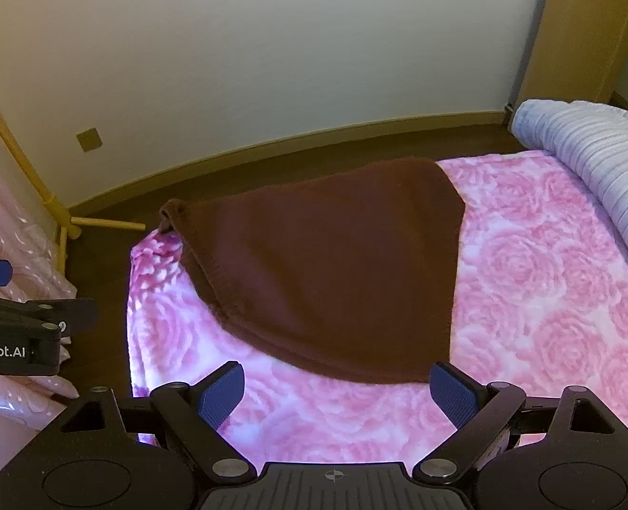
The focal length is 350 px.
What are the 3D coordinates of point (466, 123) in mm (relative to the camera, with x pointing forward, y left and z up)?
(1477, -697, 627)

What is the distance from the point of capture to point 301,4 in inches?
36.14

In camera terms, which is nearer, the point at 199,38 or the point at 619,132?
the point at 619,132

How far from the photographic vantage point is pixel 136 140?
1127 mm

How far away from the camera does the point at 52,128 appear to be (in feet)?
3.072

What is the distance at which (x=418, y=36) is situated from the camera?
1.092 m

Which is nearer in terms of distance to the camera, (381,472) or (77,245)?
(381,472)

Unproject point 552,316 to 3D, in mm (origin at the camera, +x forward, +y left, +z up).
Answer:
(413, -334, -81)

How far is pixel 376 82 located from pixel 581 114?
0.823 meters

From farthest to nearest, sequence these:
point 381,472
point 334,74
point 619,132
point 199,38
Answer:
point 334,74, point 199,38, point 619,132, point 381,472

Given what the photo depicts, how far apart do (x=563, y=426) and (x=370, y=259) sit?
386mm

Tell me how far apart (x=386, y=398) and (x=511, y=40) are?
5.055 feet

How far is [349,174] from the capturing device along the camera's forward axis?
1.727 ft

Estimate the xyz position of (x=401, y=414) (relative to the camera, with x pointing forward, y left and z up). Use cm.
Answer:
(34.6, -9.3, -17.0)

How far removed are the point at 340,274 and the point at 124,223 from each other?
1019 mm

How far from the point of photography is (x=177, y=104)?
1079 mm

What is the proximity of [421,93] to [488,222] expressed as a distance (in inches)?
40.50

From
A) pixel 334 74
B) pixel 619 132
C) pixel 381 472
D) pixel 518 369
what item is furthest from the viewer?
pixel 334 74

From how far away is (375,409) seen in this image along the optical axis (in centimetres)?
34.9

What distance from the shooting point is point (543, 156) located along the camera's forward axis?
23.43 inches

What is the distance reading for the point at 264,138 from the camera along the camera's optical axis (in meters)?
1.302

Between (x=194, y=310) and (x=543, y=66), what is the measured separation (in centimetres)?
168.1

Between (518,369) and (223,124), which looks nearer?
(518,369)
